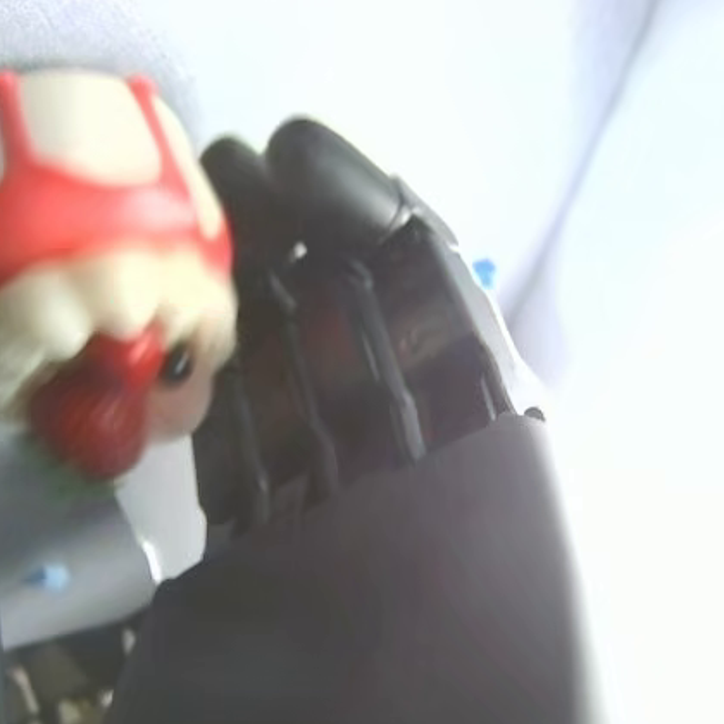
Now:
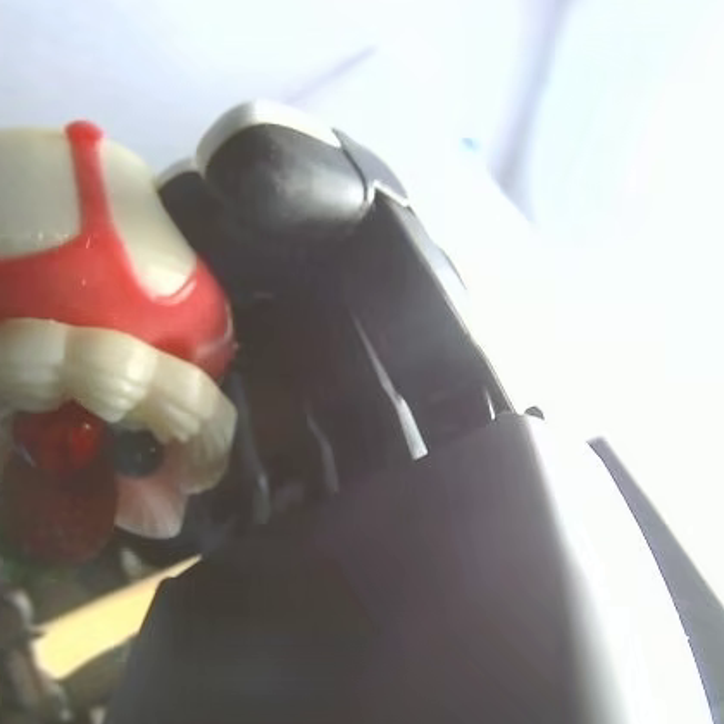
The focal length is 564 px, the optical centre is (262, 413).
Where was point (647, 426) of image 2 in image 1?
[702, 557]
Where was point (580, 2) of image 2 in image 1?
[621, 123]
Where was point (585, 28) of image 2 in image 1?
[628, 151]
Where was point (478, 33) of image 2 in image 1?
[500, 168]
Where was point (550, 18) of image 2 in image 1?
[584, 140]
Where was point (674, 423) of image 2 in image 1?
out of view
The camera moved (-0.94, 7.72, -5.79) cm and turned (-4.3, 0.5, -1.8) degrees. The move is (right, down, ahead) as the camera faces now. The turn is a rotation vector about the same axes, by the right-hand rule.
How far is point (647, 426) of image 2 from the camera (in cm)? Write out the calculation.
Same point in image 1: (702, 557)
Lens distortion: small
With the camera's turn undone = (702, 557) rotated by (4.3, -0.5, 1.8) degrees = (683, 525)
Parallax in y = 525 - 426 = 99 px
Pixels from centre = 525 - 413 = 112 px
Depth = (focal length * move down - pixels from centre * move ahead) / parallax = (564 * 7.72 - 112 * (-5.79)) / 99 = (4354.08 - (-648.48)) / 99 = 5002.56 / 99 = 50.5 cm
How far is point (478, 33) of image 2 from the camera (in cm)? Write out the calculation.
Same point in image 1: (500, 168)
Lens distortion: small
With the camera's turn undone = (500, 168) rotated by (4.3, -0.5, 1.8) degrees = (511, 125)
Parallax in y = 125 - 33 = 92 px
Pixels from centre = 125 - 413 = -288 px
Depth = (focal length * move down - pixels from centre * move ahead) / parallax = (564 * 7.72 - (-288) * (-5.79)) / 92 = (4354.08 - 1667.52) / 92 = 2686.56 / 92 = 29.2 cm
